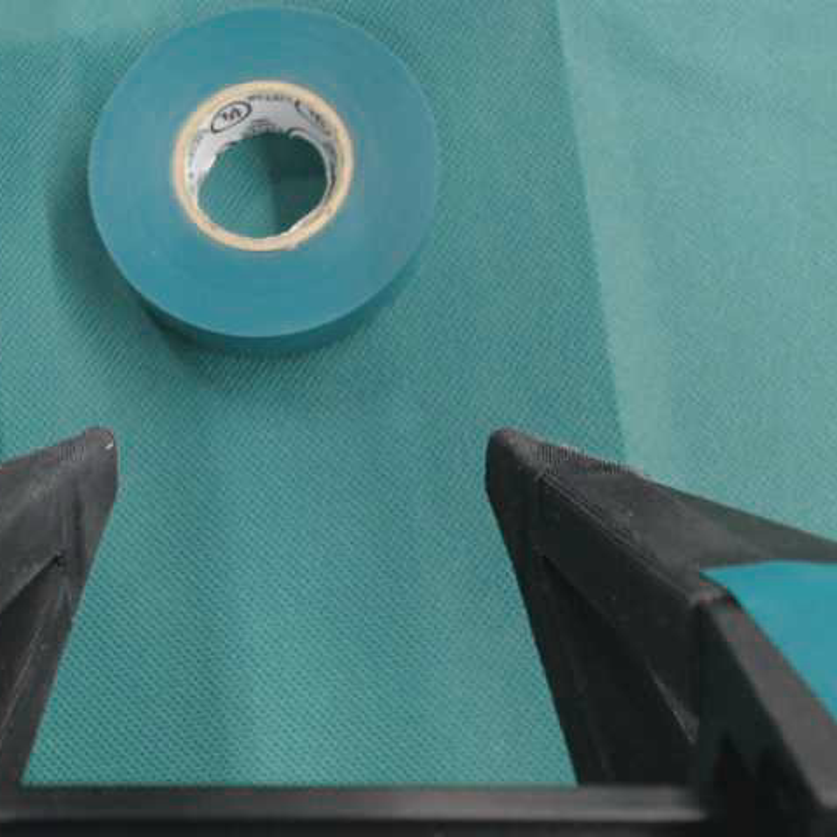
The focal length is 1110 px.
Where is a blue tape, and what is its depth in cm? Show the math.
Pixel: (283, 300)
Endpoints: (89, 180), (436, 180)
Size in the image = 436 - 89 = 347 px
Physical size: about 7.1 cm
Distance from the camera = focal length * physical size / size in the image = 1110 * 7.1 / 347 = 22.7 cm
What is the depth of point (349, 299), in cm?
22.0
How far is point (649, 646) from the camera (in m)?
0.111
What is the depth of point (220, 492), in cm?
23.2
